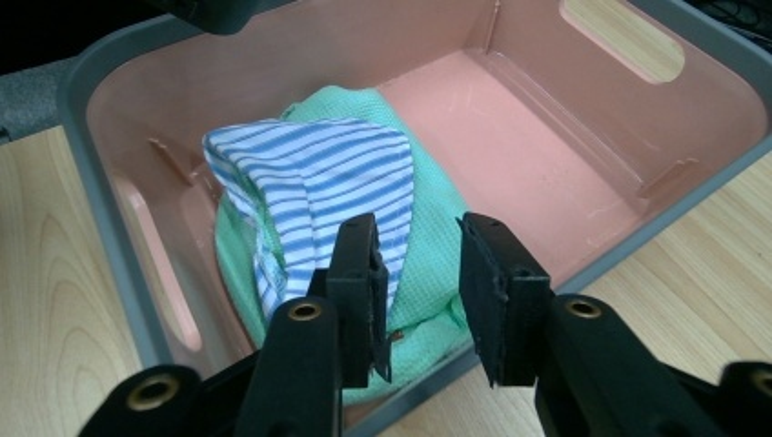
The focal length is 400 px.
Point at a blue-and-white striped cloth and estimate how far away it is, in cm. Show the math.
Location: (328, 168)
Edge pixels: (247, 220), (410, 205)
Size in the image = √((410 - 247)² + (220 - 205)²) = 164 px
Real size ≈ 8.4 cm
Depth = focal length · real size / size in the image = 400 · 8.4 / 164 = 20.5 cm
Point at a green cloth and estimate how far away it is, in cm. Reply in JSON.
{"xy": [426, 317], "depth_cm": 18.5}
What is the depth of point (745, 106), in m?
0.181
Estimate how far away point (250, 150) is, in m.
0.207
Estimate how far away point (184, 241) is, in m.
0.210
